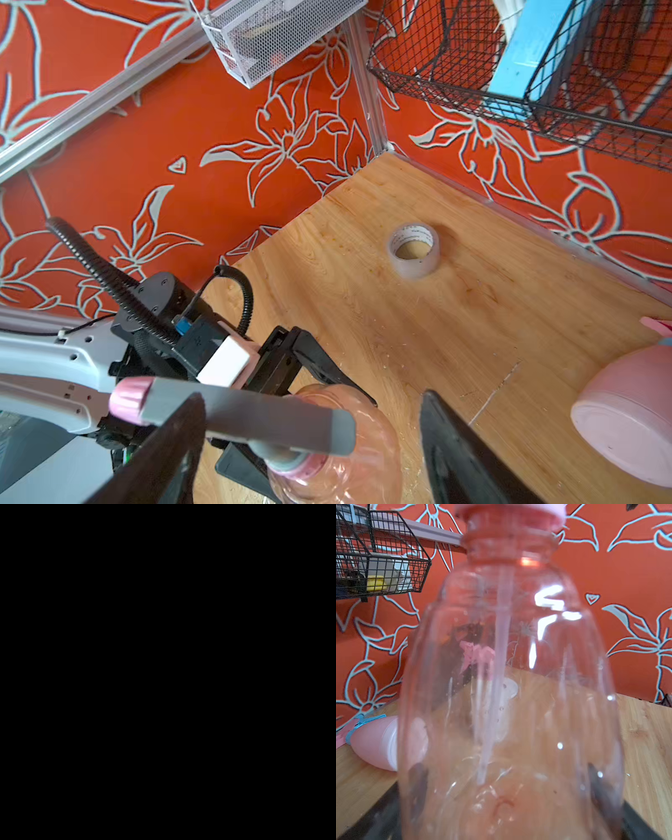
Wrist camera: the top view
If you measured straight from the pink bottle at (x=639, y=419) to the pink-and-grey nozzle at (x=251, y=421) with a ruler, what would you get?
~370 mm
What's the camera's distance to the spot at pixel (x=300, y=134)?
~709 mm
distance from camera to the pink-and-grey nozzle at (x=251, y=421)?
~98 mm
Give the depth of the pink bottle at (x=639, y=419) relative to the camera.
~287 mm
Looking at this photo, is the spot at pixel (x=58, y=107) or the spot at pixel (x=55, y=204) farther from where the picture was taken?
the spot at pixel (x=55, y=204)
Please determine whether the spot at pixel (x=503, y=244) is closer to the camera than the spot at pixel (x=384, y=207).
yep
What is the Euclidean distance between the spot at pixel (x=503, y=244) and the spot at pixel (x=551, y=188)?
~108 mm
